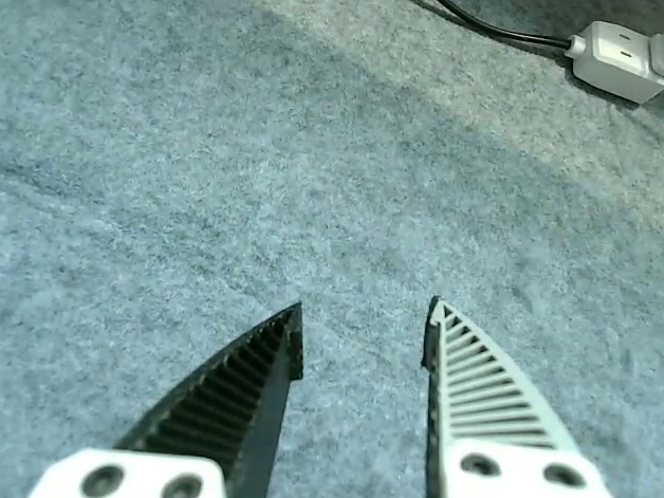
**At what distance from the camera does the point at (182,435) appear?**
About 8.5 centimetres from the camera.

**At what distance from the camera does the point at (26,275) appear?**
About 16.2 centimetres from the camera.

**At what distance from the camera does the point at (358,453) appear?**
About 17.1 centimetres from the camera.

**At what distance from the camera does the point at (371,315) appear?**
About 18.7 centimetres from the camera.

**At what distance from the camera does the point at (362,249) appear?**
About 19.6 centimetres from the camera.

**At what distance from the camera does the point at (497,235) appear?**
About 21.5 centimetres from the camera.

